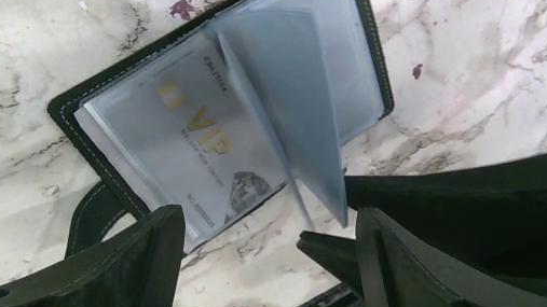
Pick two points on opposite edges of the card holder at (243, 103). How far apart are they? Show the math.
Real size ≈ 15.8 cm
Edges: (120, 204), (382, 58)
Apparent size = √((382 - 120)² + (204 - 58)²) = 300 px
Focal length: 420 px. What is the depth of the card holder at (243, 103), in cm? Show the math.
Depth = focal length · real size / apparent size = 420 · 15.8 / 300 = 22.1 cm
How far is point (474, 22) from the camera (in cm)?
27.4
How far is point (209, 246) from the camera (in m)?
0.238
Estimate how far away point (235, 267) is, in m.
0.254
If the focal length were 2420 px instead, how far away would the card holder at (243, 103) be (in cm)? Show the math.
Depth = focal length · real size / apparent size = 2420 · 15.8 / 300 = 127.5 cm
